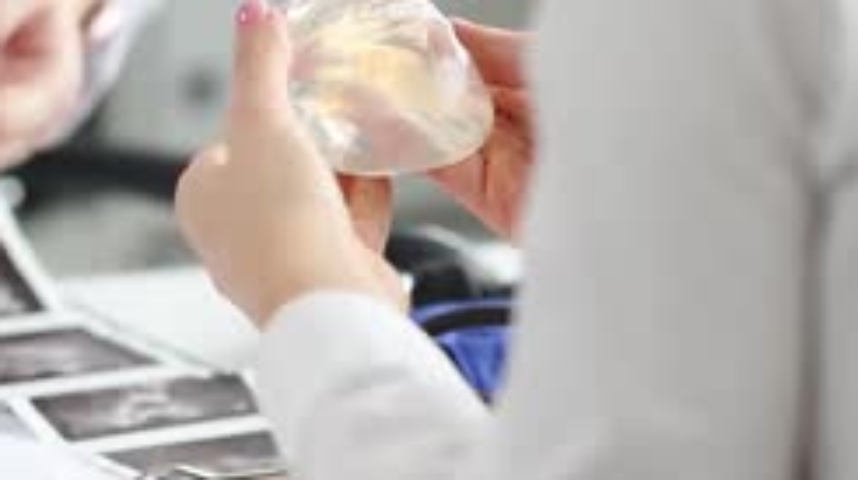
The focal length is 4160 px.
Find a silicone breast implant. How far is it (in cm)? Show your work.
Position in the image: (383, 82)
Opposite edges: (292, 1), (467, 155)
Size in the image = √((467 − 292)² + (155 − 1)²) = 233 px
Real size ≈ 10.5 cm
Distance from the camera = focal length × real size ÷ size in the image = 4160 × 10.5 ÷ 233 = 187.5 cm
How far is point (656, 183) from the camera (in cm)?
145.0
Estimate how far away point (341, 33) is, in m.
1.87
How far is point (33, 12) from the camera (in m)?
2.44
